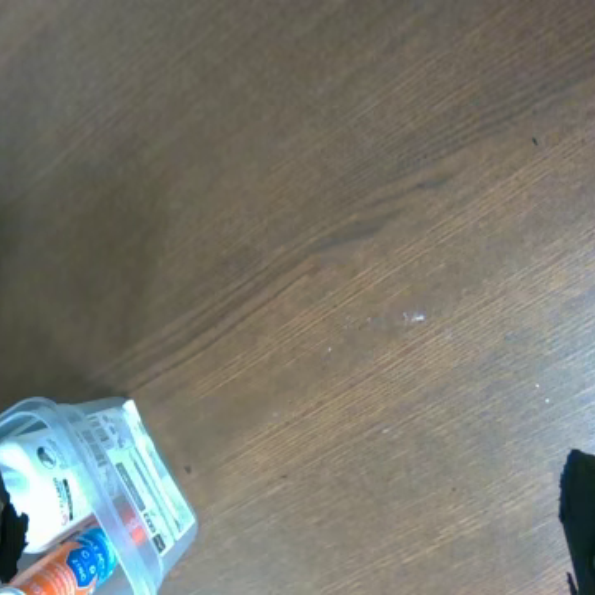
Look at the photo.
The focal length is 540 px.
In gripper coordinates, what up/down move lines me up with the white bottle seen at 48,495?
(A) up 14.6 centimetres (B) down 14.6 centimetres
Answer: B
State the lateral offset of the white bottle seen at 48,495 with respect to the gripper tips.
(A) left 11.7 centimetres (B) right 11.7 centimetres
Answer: A
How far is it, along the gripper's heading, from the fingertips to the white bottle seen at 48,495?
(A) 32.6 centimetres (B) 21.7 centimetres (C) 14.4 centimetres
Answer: C
